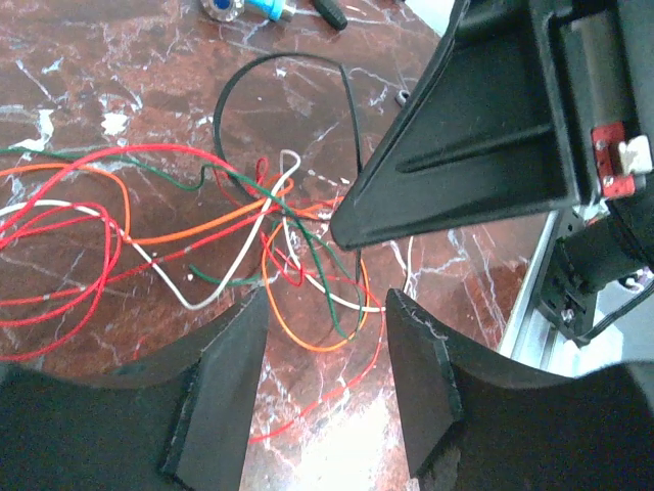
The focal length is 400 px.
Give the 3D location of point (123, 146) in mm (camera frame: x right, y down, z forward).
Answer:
(-135, -66, 261)

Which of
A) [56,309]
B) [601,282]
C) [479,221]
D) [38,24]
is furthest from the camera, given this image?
[601,282]

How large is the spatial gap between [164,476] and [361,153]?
1.102 ft

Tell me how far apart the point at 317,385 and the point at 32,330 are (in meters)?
0.15

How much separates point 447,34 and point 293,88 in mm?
274

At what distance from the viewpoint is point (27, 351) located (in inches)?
7.26

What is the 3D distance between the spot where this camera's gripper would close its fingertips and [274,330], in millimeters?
107

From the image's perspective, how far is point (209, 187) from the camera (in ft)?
0.91

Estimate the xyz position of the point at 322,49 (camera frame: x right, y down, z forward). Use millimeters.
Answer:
(-6, -214, 431)

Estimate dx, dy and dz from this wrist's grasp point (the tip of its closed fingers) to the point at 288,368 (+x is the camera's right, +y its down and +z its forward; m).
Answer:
(-0.017, 0.055, 0.089)

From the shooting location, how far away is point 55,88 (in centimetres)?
25.9

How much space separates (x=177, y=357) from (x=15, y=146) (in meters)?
0.22

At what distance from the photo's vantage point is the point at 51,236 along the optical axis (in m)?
0.21

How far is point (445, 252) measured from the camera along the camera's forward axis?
0.36m

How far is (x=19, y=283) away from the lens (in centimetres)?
19.6

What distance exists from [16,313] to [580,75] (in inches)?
9.66

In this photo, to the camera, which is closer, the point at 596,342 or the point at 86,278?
the point at 86,278

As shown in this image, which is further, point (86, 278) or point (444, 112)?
point (86, 278)

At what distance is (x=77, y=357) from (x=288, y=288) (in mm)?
124

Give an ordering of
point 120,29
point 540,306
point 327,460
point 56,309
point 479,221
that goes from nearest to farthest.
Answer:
point 479,221
point 56,309
point 327,460
point 120,29
point 540,306

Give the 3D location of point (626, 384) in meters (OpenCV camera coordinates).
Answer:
(0.025, 0.012, 0.034)

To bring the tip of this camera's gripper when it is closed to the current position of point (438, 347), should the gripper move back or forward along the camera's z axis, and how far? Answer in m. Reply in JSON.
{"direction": "back", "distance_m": 0.059}

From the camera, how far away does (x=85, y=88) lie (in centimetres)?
27.0

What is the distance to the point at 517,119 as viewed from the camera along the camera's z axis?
4.79 inches

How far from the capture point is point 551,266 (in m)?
0.41

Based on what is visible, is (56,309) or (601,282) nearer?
(56,309)

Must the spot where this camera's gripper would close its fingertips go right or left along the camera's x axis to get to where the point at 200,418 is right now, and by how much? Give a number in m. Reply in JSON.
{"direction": "left", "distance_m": 0.017}
